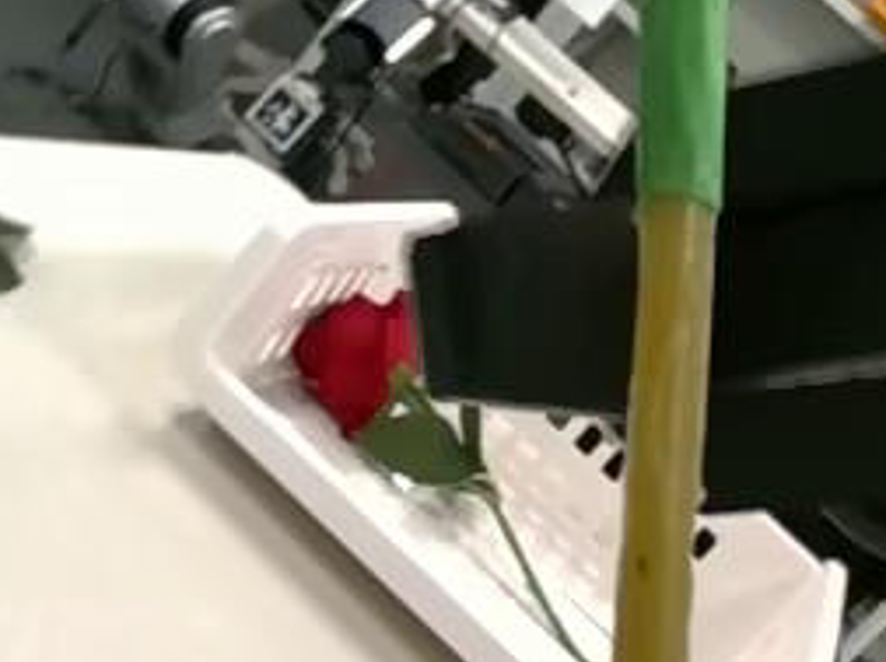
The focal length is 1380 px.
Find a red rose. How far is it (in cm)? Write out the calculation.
Location: (348, 362)
Opposite edges: (321, 312), (390, 381)
Apparent span = √((390 - 321)² + (381 - 312)²) = 98 px
True span ≈ 5.7 cm
Depth = focal length × true span / apparent span = 1380 × 5.7 / 98 = 80.3 cm
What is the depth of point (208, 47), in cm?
220.9
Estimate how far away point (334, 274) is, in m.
0.794
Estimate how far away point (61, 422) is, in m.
0.635
